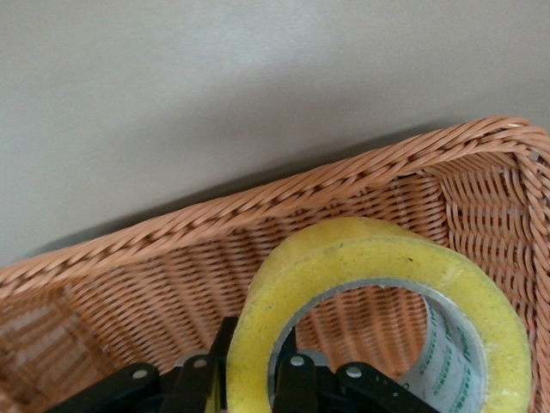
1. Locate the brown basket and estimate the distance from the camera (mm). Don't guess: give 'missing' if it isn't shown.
column 257, row 207, 160mm
